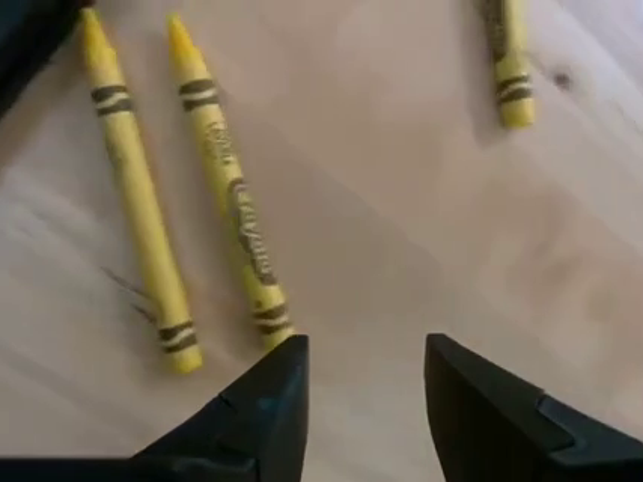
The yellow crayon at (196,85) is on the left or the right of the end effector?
left

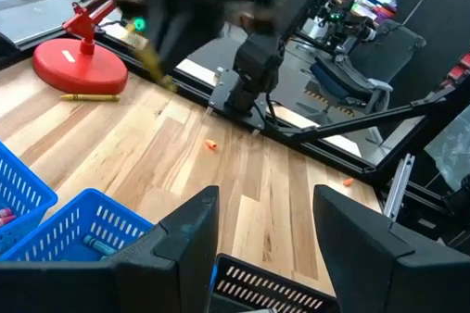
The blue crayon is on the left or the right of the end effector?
left

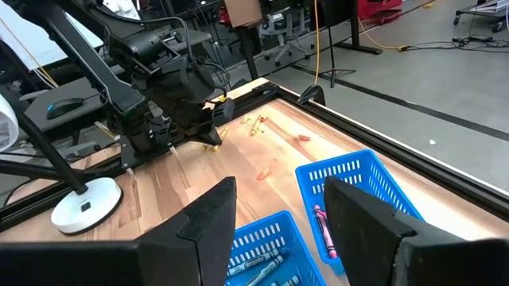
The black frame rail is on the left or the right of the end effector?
right

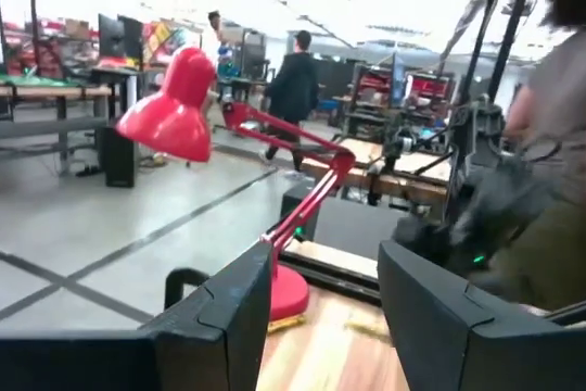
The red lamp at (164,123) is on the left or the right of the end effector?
left

